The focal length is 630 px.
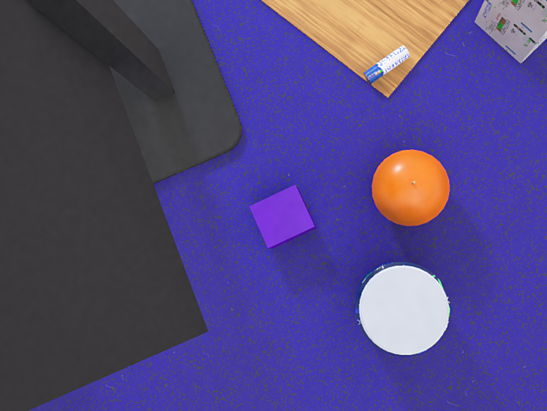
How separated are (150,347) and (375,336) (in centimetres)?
21.3

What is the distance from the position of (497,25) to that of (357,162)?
19.3 cm

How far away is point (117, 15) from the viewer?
561 millimetres

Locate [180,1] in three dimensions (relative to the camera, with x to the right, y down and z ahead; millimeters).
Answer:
(-104, -228, 700)

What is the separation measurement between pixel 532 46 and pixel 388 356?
33.7cm

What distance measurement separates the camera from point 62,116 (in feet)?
1.337

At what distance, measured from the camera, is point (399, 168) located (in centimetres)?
59.4

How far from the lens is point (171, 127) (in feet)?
2.254

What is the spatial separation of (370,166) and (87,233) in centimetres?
36.8

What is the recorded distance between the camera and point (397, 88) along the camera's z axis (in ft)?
2.190

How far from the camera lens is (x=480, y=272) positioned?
638 millimetres

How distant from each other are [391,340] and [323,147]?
23.3 cm

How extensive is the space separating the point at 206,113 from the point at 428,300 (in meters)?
0.314

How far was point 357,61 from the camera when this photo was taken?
2.209ft

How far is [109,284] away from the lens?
372 mm

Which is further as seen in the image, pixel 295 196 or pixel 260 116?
pixel 260 116

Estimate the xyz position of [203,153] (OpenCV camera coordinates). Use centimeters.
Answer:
(-7.6, -5.6, 67.9)

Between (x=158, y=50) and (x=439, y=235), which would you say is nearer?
(x=439, y=235)

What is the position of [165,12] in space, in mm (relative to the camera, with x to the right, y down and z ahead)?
(-120, -215, 701)

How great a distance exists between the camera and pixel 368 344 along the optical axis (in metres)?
0.647
